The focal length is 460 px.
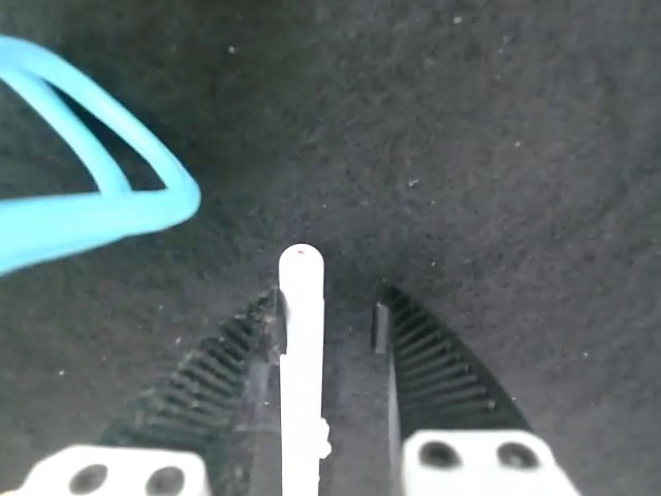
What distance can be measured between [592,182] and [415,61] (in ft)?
0.170

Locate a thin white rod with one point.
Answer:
[301,311]

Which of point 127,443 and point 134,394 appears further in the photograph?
point 134,394

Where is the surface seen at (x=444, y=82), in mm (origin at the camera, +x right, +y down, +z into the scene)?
(23, -37, 103)

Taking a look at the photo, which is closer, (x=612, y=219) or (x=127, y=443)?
(x=127, y=443)

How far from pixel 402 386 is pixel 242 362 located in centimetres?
3.5

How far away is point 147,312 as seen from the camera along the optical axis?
0.131 metres

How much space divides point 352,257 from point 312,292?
0.048 feet

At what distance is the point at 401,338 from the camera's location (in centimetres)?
10.8

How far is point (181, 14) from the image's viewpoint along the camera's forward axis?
98 mm

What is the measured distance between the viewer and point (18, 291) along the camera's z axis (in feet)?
0.423

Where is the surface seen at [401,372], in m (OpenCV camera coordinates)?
(0.013, 0.026, 0.098)

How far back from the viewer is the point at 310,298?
0.125 meters

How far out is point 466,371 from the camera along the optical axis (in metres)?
0.099

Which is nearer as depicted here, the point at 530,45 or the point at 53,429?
the point at 530,45

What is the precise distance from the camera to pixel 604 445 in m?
0.152

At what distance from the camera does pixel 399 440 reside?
0.274 ft
